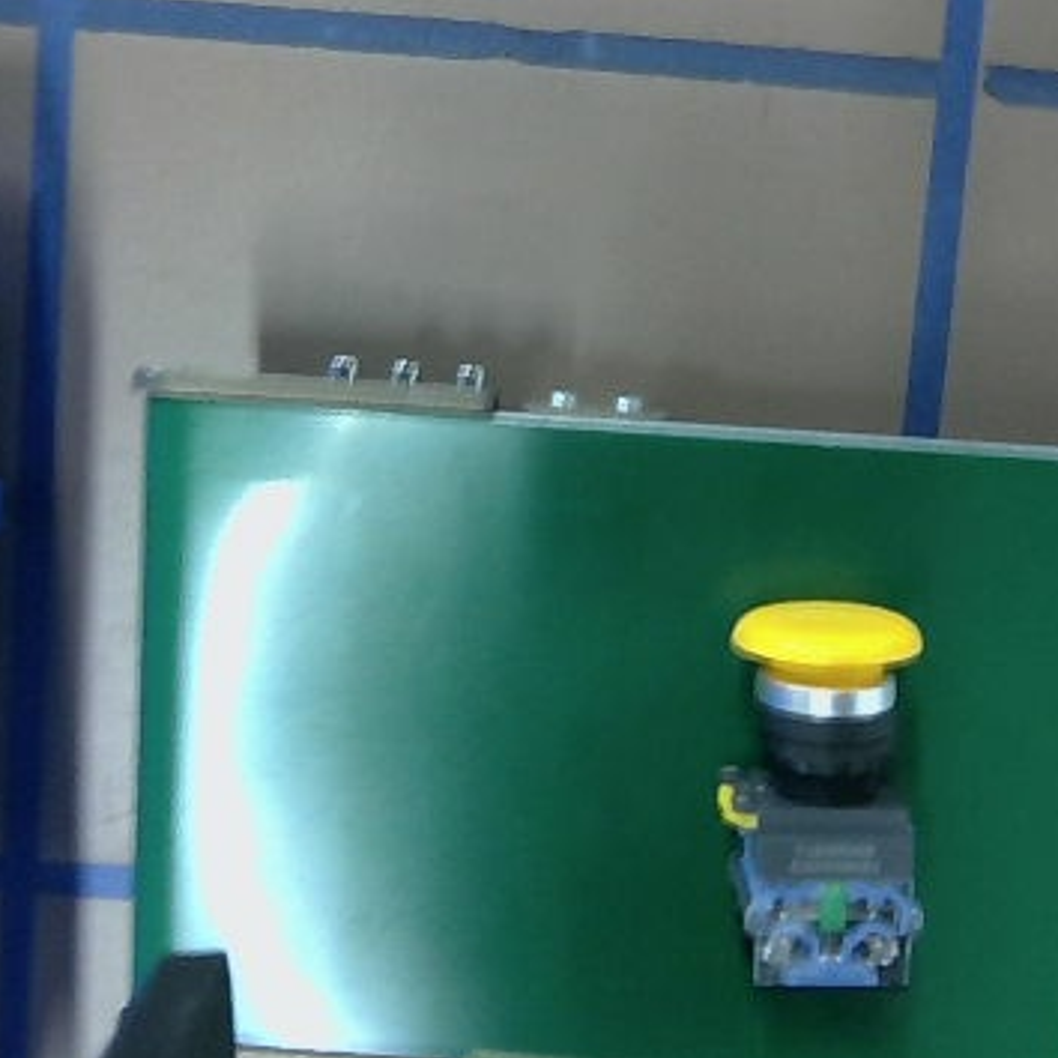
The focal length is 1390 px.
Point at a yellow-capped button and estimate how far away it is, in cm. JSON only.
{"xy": [808, 641], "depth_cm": 30.2}
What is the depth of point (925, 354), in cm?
37.4
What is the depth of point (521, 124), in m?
0.371
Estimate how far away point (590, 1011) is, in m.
0.319
